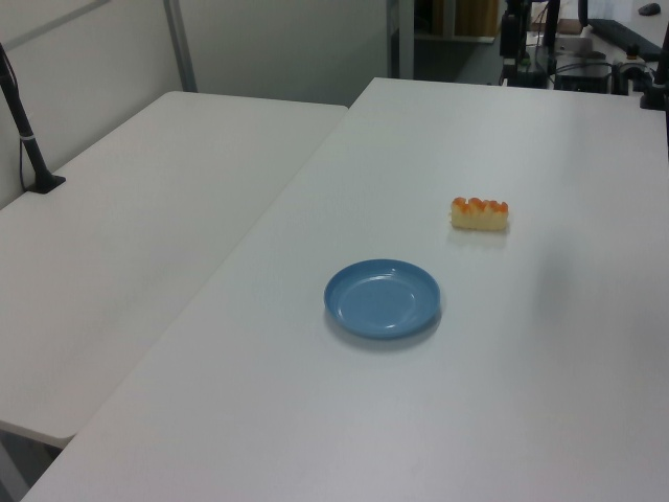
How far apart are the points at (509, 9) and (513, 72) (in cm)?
9.4
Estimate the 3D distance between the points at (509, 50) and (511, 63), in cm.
3.0
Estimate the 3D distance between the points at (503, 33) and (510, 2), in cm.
4.8
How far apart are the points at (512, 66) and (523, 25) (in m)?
0.061
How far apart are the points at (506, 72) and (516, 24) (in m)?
0.082
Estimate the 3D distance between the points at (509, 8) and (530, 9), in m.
0.054
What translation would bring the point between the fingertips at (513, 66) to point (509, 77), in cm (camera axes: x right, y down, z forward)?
-1.7, 2.9, -3.6
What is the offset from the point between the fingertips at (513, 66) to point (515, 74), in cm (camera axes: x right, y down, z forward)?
-0.9, 2.5, -4.3
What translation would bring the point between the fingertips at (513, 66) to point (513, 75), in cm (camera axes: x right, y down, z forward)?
-1.2, 2.7, -4.2
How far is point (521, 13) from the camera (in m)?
0.952
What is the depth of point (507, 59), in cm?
98.2
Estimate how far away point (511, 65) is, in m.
0.986
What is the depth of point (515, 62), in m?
0.988
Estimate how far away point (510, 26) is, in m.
0.938
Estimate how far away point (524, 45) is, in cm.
105.9
